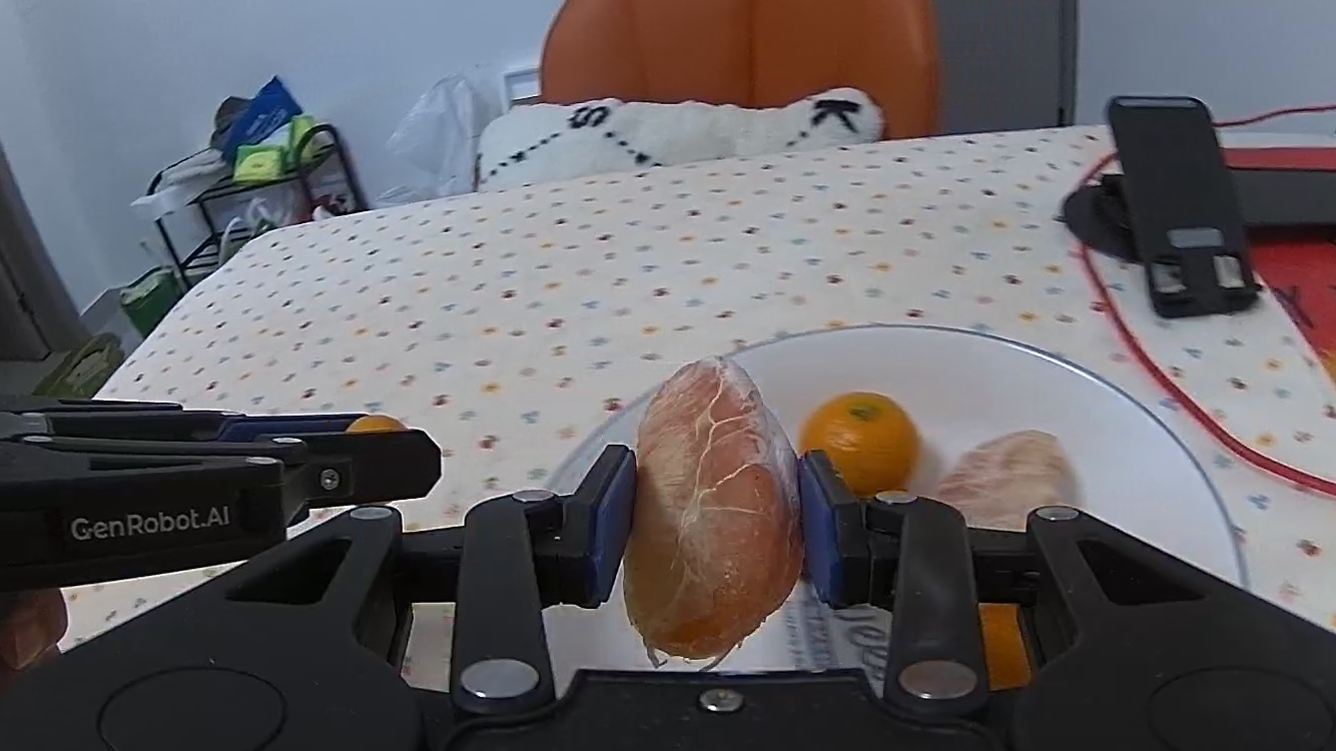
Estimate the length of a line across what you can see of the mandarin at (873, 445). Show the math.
Actual size ≈ 3.8 cm
Edges: (821, 404), (912, 477)
Size in the image = √((912 - 821)² + (477 - 404)²) = 117 px
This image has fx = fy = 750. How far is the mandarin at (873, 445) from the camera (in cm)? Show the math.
Depth = focal length × actual size / size in the image = 750 × 3.8 / 117 = 24.4 cm
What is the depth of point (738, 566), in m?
0.116
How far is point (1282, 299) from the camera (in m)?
0.300
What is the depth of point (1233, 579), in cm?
15.4
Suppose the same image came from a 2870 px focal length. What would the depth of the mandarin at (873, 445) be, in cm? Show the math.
Depth = focal length × actual size / size in the image = 2870 × 3.8 / 117 = 93.2 cm
